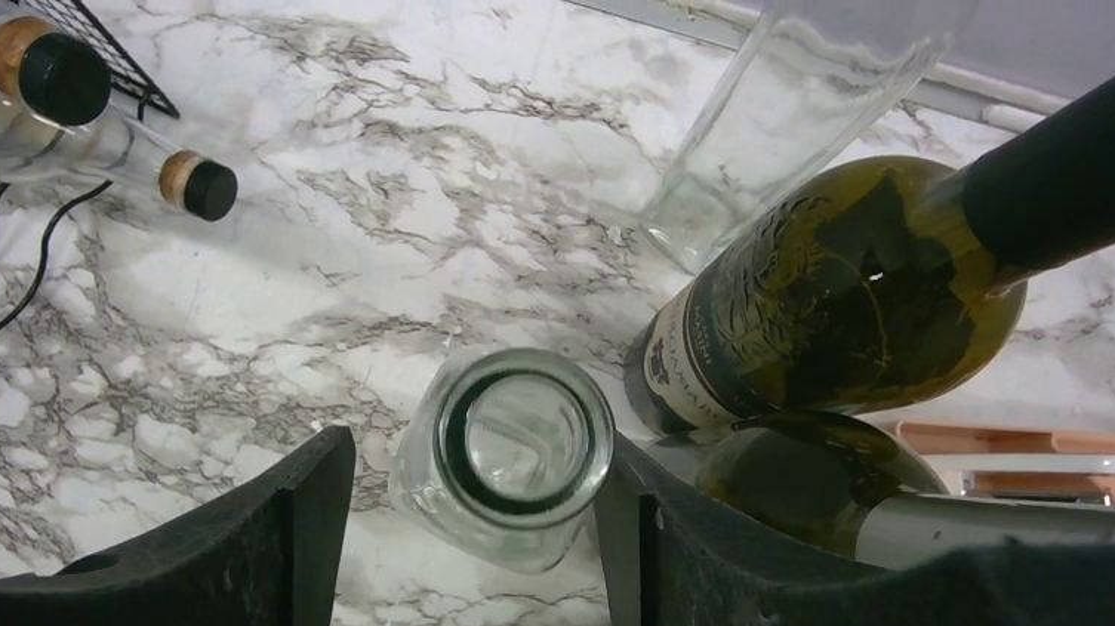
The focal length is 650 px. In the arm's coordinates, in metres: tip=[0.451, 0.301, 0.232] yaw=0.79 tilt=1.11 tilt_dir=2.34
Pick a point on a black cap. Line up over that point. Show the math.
Black cap: pixel (62, 73)
Spot straight below the gripper: (473, 440)
Error right in the picture: about -0.137 m
Error up in the picture: about 0.126 m
Picture right, in the arm's axes = (cos(yaw), sin(yaw)) = (cos(0.79), sin(0.79)) = (0.704, 0.710)
Picture up, in the arm's axes = (-sin(yaw), cos(yaw)) = (-0.710, 0.704)
Move = error right * picture right + error up * picture up = -0.137 * (0.704, 0.710) + 0.126 * (-0.710, 0.704) = (-0.186, -0.009) m
Target = tip + move = (0.451, 0.301) + (-0.186, -0.009) = (0.265, 0.292) m
Length of the move = sqrt((-0.186)^2 + (-0.009)^2) = 0.186 m
Already lined up (within 0.02 m)? 0.186 >= 0.02, so no
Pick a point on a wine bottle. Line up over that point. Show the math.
Wine bottle: pixel (852, 310)
Spot straight below the gripper: (473, 440)
Error right in the picture: about 0.099 m
Error up in the picture: about 0.035 m
Picture right, in the arm's axes = (cos(yaw), sin(yaw)) = (cos(0.79), sin(0.79)) = (0.704, 0.710)
Picture up, in the arm's axes = (-sin(yaw), cos(yaw)) = (-0.710, 0.704)
Move = error right * picture right + error up * picture up = 0.099 * (0.704, 0.710) + 0.035 * (-0.710, 0.704) = (0.045, 0.095) m
Target = tip + move = (0.451, 0.301) + (0.045, 0.095) = (0.496, 0.396) m
Length of the move = sqrt(0.045^2 + 0.095^2) = 0.105 m
Already lined up (within 0.02 m)? 0.105 >= 0.02, so no
